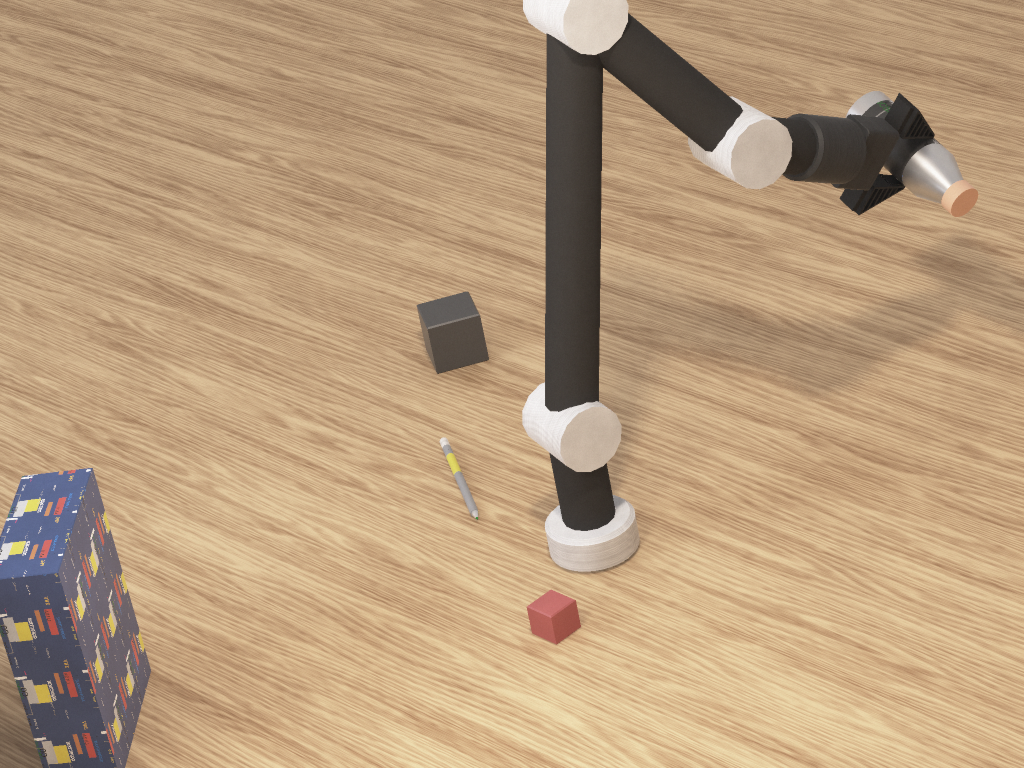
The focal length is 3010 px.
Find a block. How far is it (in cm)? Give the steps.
Pixel: (452, 332)
Opposite edges: (444, 298), (462, 366)
Span in pixels = √((462 − 444)² + (366 − 298)²) = 70 px
Physical span ≈ 6.9 cm
Distance from the camera = focal length × physical span ÷ span in pixels = 3010 × 6.9 ÷ 70 = 296.7 cm
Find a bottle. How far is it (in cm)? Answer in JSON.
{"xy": [922, 163], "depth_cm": 260.9}
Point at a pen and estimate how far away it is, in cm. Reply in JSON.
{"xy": [459, 477], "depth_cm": 275.6}
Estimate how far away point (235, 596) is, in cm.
266.6
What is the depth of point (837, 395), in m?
2.780
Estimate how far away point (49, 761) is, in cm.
245.1
